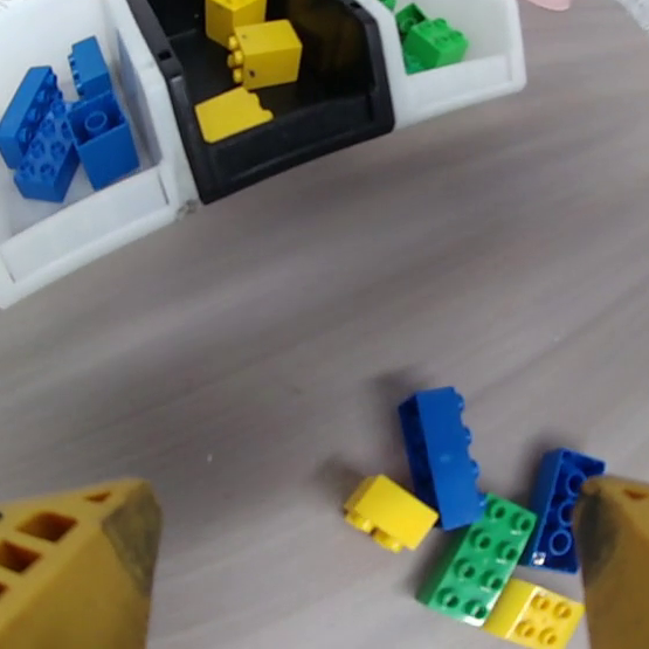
**If air were blown at the blue lego at [436, 435] from the photo's middle outward, which way would the blue lego at [436, 435] be pushed, left or right? Return JSON.**
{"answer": "right"}

**In a left-right flipped copy of this picture, which side would the blue lego at [436, 435] be on relative to the blue brick at [36, 91], right or left? Return JSON.**
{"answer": "left"}

**Would pushing the yellow brick at [381, 509] to the right, as seen from the camera, move it toward the blue brick at [36, 91]? Return JSON.**
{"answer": "no"}

**Rotate this image 180 degrees: would the blue lego at [436, 435] then appear lower than the green brick at [473, 573]? Return JSON.**
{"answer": "yes"}

